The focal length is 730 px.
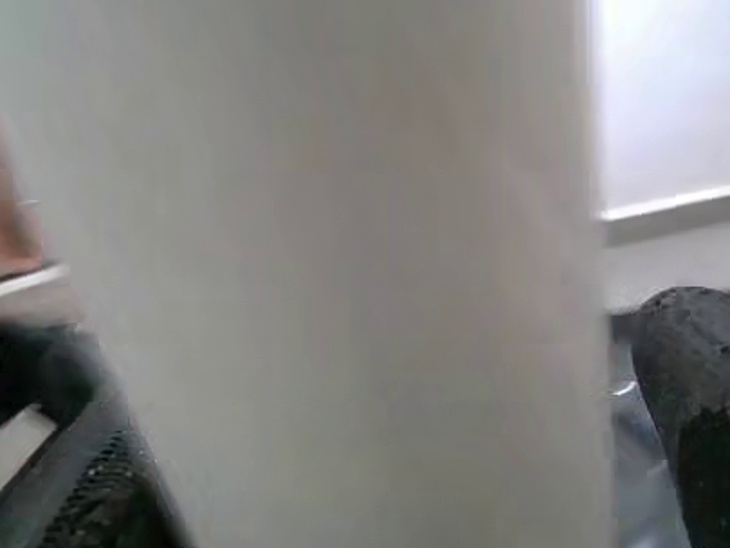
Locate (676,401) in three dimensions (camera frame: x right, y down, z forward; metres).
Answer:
(0.034, 0.014, 0.079)

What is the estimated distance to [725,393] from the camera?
0.231 feet

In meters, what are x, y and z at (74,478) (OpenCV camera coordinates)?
(-0.026, 0.018, 0.067)

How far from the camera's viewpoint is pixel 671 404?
0.08m

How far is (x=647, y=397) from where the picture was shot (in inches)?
3.59

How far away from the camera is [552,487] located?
0.198 ft

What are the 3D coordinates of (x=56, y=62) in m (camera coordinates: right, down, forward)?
(-0.020, -0.014, 0.048)

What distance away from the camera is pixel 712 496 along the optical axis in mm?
73

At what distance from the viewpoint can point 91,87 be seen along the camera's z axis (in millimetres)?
48

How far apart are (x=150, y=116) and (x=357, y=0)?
0.051 feet

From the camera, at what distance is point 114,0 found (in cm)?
4.6

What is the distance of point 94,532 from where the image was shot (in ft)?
0.20

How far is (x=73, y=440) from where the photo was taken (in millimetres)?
73
